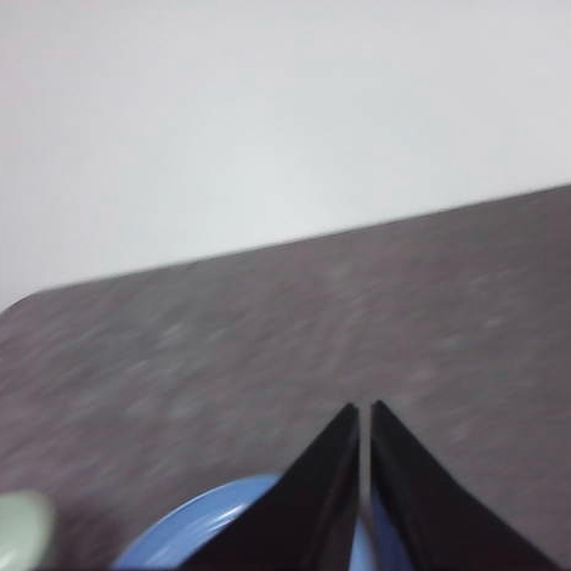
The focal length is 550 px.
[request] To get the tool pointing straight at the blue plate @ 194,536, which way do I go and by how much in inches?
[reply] left by 5, down by 10
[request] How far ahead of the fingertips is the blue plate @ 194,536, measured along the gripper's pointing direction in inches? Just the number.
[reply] 8
